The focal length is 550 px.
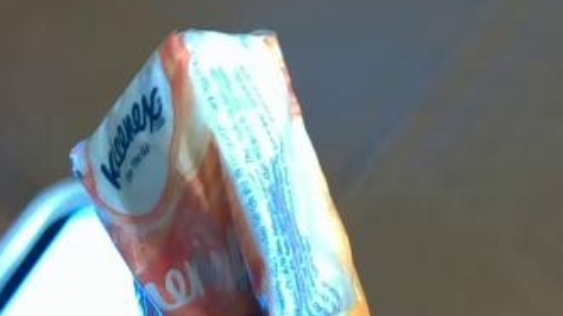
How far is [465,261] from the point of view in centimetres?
23.2

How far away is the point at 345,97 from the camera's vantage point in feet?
0.709

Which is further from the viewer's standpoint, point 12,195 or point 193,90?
point 12,195

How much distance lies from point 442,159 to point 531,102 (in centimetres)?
4.0

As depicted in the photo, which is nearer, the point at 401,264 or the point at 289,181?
the point at 289,181

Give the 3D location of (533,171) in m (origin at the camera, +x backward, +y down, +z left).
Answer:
(-0.206, 0.005, -0.097)

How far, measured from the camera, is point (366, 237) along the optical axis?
242mm

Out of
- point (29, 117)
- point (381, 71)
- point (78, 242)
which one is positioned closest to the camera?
point (78, 242)

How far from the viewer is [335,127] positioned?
223mm

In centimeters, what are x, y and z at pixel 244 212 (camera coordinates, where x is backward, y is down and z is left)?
(-8.3, 0.8, 0.5)

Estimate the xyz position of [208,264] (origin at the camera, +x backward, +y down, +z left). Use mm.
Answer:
(-90, 17, 12)

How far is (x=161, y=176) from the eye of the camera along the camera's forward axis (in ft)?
0.303

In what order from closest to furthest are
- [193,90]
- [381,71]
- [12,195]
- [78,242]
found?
[193,90] → [78,242] → [381,71] → [12,195]

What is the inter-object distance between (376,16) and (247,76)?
0.120 metres

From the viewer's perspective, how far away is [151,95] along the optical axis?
0.305 ft

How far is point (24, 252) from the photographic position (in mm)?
176

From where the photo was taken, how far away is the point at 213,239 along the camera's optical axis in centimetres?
8.9

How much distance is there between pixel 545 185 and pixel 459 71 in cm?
5.6

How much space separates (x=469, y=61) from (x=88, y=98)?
168 mm

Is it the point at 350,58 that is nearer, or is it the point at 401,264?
the point at 350,58

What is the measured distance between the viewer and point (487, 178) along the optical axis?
213 millimetres

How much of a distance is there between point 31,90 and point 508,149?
21.5 centimetres
